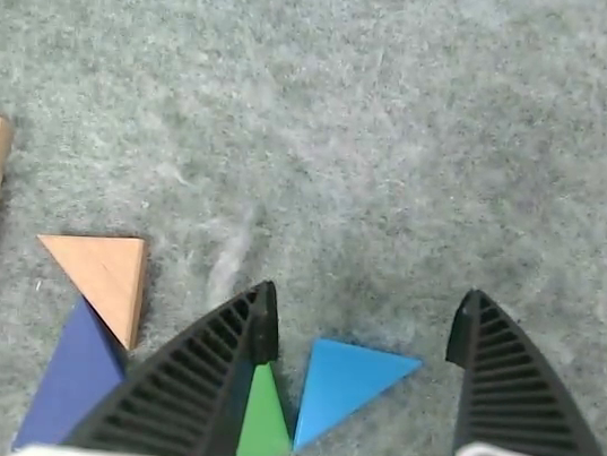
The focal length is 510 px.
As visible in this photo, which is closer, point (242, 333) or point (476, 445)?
point (476, 445)

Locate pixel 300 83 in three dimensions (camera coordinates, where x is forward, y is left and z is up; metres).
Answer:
(0.200, 0.001, 0.057)

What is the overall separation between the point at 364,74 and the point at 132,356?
5.35 inches

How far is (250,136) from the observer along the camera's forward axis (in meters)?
0.194

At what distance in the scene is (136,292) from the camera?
0.175 m

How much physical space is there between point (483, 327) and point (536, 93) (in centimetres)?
13.0

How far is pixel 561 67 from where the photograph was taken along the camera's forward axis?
8.16 inches

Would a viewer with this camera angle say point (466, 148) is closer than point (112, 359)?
No

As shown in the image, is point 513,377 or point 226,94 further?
point 226,94

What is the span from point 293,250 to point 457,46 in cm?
10.7

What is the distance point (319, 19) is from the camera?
20.7 cm

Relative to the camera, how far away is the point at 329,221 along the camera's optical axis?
189mm

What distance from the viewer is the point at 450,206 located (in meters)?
0.193

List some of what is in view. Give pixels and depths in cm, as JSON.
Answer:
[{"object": "grey worktop", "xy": [396, 82], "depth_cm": 20.3}, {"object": "light blue triangle", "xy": [345, 380], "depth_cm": 17.0}, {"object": "tan triangle", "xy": [103, 268], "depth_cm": 17.5}]

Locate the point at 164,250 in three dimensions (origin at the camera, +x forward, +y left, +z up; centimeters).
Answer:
(18.4, 5.0, -0.8)

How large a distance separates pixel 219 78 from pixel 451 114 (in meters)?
0.092

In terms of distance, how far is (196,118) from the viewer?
19.5 centimetres

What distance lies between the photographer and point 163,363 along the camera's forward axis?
0.099m
